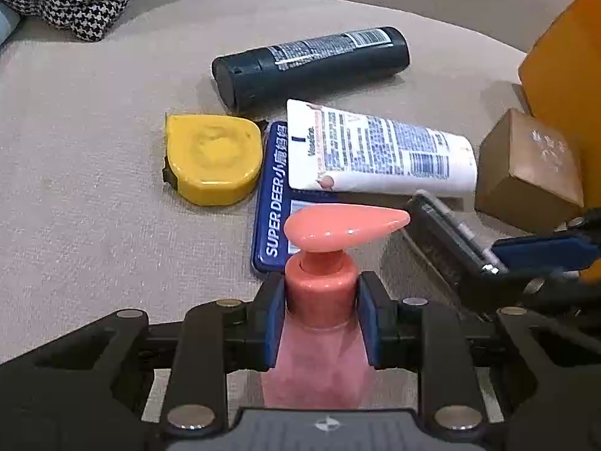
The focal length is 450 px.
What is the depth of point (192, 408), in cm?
6.3
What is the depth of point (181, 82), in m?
0.269
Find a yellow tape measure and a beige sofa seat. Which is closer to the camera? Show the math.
Yellow tape measure: at (212, 159), depth ≈ 22.2 cm
Beige sofa seat: at (20, 226), depth ≈ 19.1 cm
Compare the depths: 19.1 < 22.2
Answer: beige sofa seat
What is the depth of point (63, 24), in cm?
26.4
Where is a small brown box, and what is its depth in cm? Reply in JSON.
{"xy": [529, 171], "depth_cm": 23.9}
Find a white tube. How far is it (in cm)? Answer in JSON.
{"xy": [380, 150], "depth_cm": 24.0}
